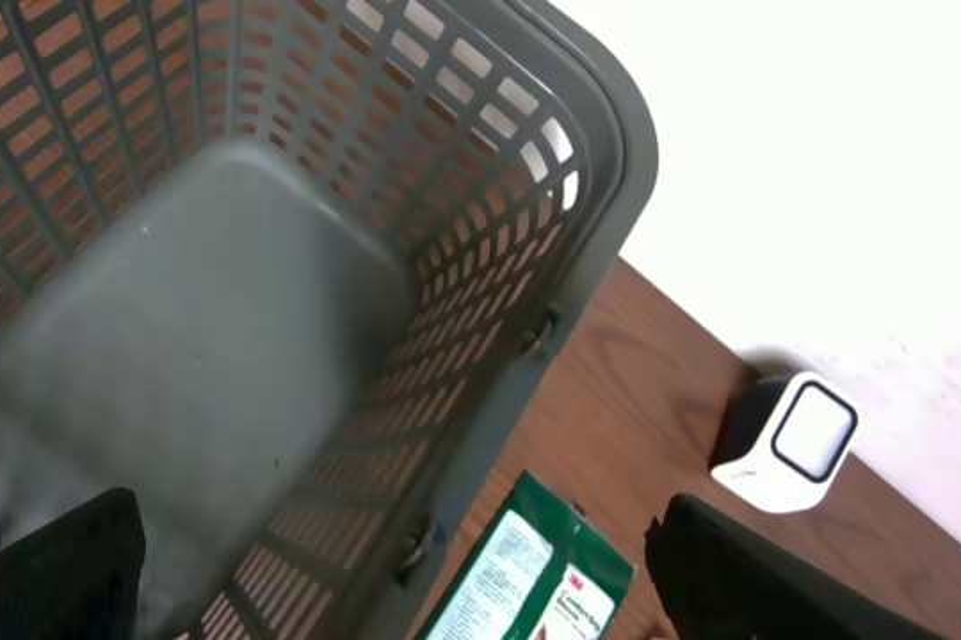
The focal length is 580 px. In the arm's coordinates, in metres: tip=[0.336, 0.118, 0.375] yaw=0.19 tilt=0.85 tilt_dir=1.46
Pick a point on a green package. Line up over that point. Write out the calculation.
Green package: pixel (536, 589)
Going straight down, the gripper lands at: (237, 525)
Gap right in the image: about 0.246 m
Gap up in the image: about -0.047 m
Image right, in the arm's axes = (cos(yaw), sin(yaw)) = (cos(0.19), sin(0.19)) = (0.982, 0.189)
Image up, in the arm's axes = (-sin(yaw), cos(yaw)) = (-0.189, 0.982)
Move = gap right * image right + gap up * image up = 0.246 * (0.982, 0.189) + (-0.047) * (-0.189, 0.982) = (0.250, 0.000) m
Target = tip + move = (0.336, 0.118) + (0.250, 0.000) = (0.586, 0.118) m
Distance to move = sqrt(0.250^2 + 0.000^2) = 0.250 m
Lined up already (within 0.02 m)? 0.250 >= 0.02, so no
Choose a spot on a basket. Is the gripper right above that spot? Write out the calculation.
Basket: pixel (232, 224)
Going straight down, the gripper lands at: (237, 525)
Gap right in the image: about -0.030 m
Gap up in the image: about 0.237 m
Image right, in the arm's axes = (cos(yaw), sin(yaw)) = (cos(0.19), sin(0.19)) = (0.982, 0.189)
Image up, in the arm's axes = (-sin(yaw), cos(yaw)) = (-0.189, 0.982)
Move = gap right * image right + gap up * image up = -0.030 * (0.982, 0.189) + 0.237 * (-0.189, 0.982) = (-0.074, 0.227) m
Target = tip + move = (0.336, 0.118) + (-0.074, 0.227) = (0.262, 0.345) m
Distance to move = sqrt((-0.074)^2 + 0.227^2) = 0.239 m
Lined up (within 0.02 m)? 0.239 >= 0.02, so no
